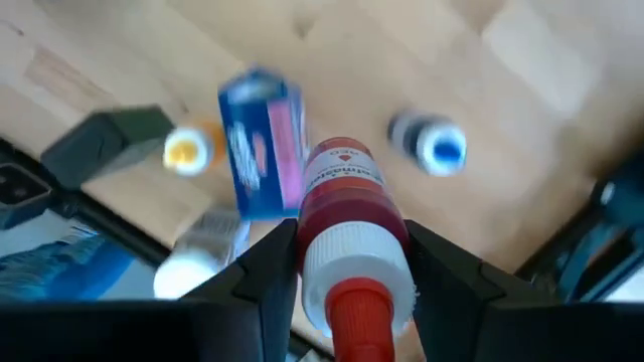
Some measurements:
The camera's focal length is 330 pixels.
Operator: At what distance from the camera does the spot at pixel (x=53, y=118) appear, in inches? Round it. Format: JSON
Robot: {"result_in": 12}
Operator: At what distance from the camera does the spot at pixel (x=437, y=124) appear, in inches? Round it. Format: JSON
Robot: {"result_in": 8}
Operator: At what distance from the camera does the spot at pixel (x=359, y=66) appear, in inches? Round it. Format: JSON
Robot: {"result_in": 11}
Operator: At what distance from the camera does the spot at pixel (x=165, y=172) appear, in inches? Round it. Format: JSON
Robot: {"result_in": 12}
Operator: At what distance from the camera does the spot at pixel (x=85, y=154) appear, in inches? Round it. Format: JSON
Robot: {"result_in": 9}
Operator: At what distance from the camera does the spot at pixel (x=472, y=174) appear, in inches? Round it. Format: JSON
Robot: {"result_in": 12}
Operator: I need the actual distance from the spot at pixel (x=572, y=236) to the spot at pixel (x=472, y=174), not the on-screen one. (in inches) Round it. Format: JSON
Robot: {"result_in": 4}
